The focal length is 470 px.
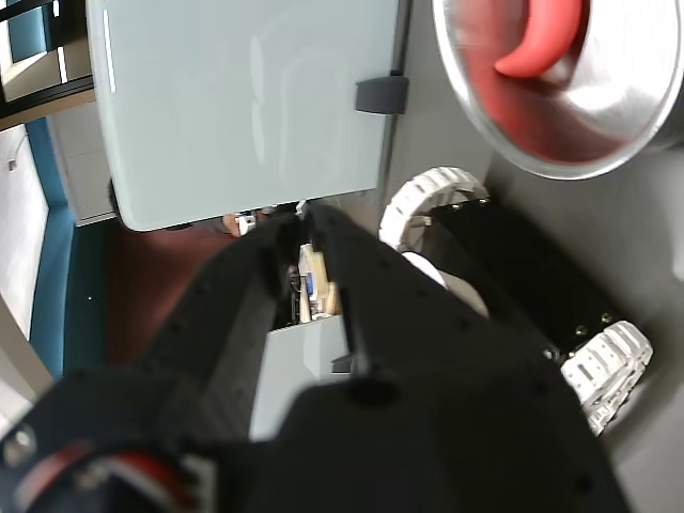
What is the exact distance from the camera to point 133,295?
3.446m

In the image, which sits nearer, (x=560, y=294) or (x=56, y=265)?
(x=560, y=294)

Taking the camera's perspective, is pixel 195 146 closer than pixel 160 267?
Yes

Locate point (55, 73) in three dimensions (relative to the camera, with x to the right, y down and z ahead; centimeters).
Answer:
(-215.7, -145.9, 278.2)

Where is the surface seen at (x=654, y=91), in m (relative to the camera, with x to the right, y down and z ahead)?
(0.220, -0.115, 0.226)

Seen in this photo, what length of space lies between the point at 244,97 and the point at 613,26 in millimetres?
432

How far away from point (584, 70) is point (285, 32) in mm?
349

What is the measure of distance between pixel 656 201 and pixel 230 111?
1.582 ft

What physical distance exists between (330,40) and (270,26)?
75 millimetres

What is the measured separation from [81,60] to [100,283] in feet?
6.073

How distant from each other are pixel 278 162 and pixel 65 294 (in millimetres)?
3489

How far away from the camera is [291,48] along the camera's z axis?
19.97 inches

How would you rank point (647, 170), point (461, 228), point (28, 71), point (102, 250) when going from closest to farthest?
1. point (647, 170)
2. point (461, 228)
3. point (28, 71)
4. point (102, 250)

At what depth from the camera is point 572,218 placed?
34.4 cm

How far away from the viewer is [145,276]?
3563mm

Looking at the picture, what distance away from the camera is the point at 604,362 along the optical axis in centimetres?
24.3

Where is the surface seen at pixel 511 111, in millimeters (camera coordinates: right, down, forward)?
(129, -106, 296)

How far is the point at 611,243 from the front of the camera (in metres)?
0.307

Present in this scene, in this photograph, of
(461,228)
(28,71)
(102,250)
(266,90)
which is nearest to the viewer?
(461,228)

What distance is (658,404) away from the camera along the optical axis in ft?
0.880

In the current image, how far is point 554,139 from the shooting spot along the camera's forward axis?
278mm

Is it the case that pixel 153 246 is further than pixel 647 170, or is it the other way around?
pixel 153 246

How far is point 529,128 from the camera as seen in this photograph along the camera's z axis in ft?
0.942
